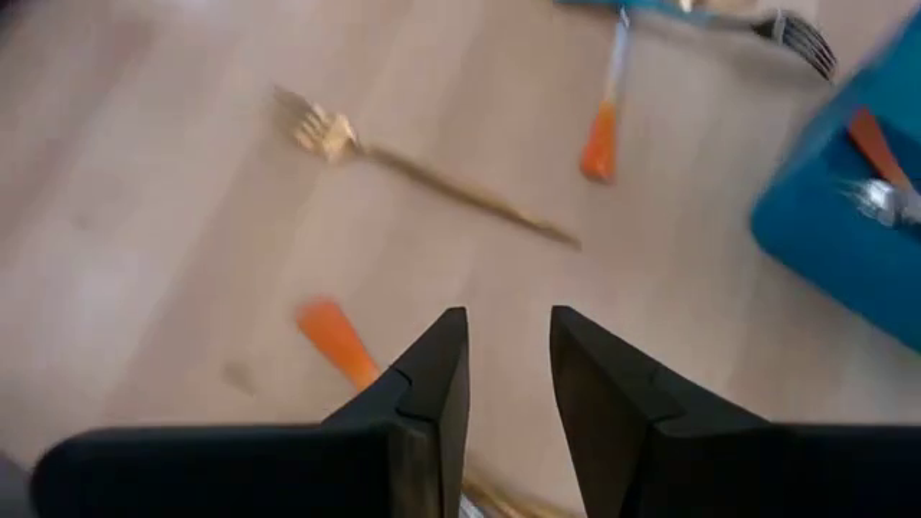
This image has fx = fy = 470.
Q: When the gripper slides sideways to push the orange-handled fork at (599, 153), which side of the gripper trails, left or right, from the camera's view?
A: left
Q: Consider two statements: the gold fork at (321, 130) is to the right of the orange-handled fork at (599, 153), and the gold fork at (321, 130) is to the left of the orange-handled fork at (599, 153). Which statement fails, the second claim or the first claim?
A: the first claim
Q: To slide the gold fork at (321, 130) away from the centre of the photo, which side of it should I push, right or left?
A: right
